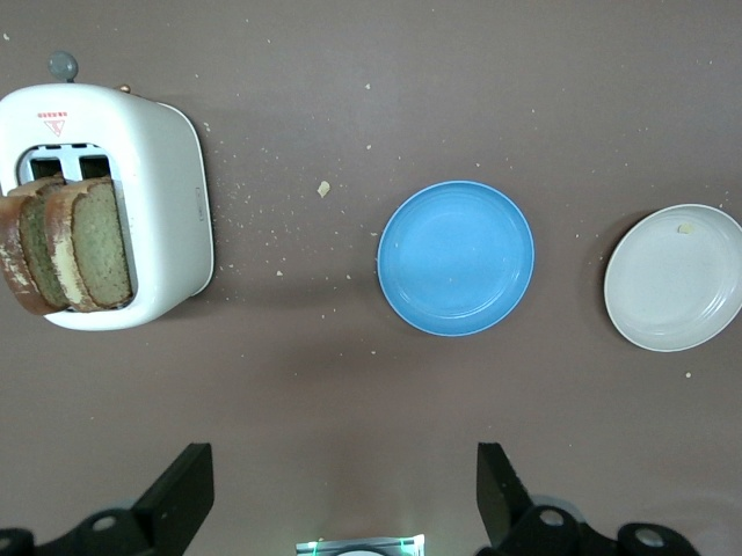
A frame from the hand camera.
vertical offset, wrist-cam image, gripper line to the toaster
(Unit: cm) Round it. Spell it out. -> Up seventeen centimetres.
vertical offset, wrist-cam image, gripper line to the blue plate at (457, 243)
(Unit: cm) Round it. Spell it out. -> Up eight centimetres.
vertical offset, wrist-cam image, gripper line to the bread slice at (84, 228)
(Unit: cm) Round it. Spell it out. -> Up nine centimetres.
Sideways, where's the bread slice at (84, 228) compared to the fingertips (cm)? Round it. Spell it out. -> Left twenty-two centimetres.
